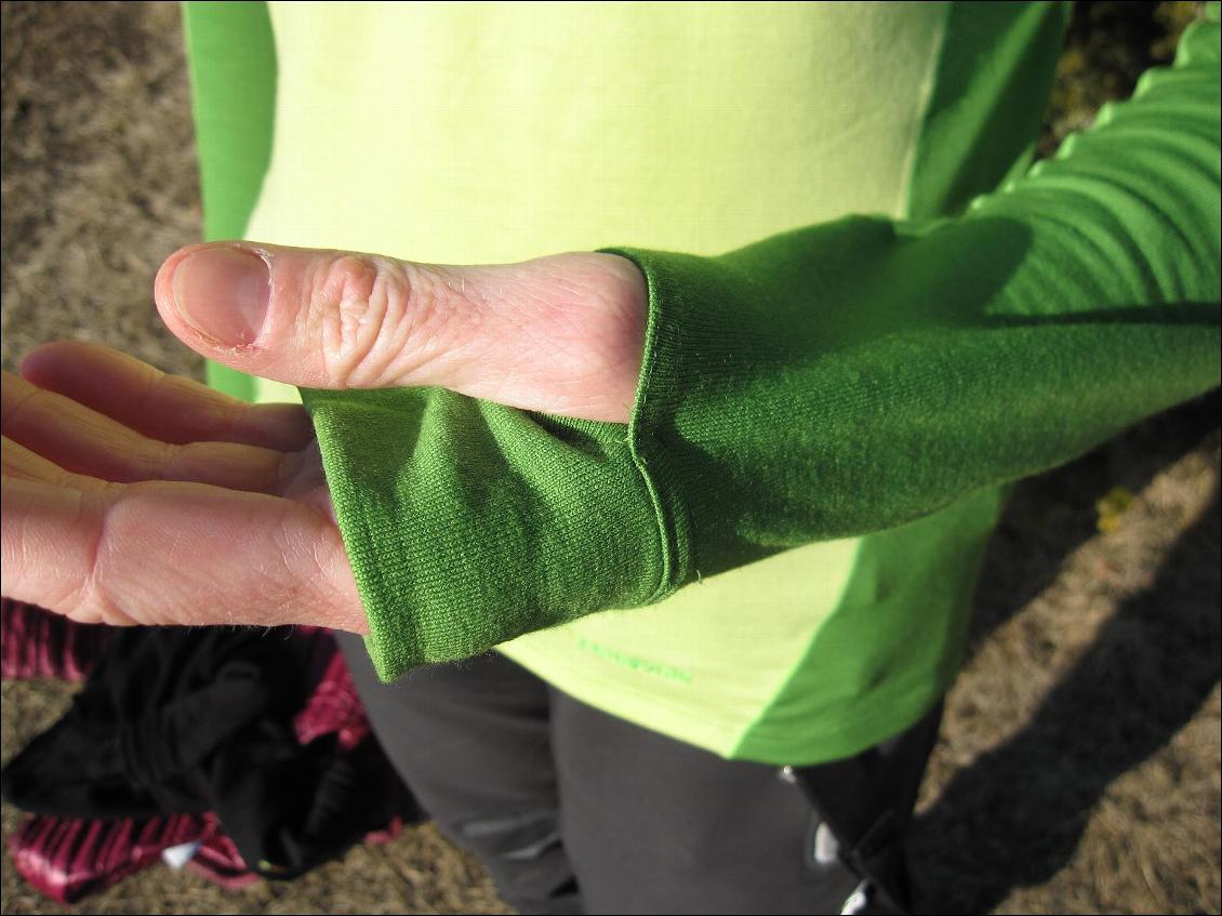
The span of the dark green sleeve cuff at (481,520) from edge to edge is 6 cm.
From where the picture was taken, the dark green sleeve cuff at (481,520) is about 20 cm away.
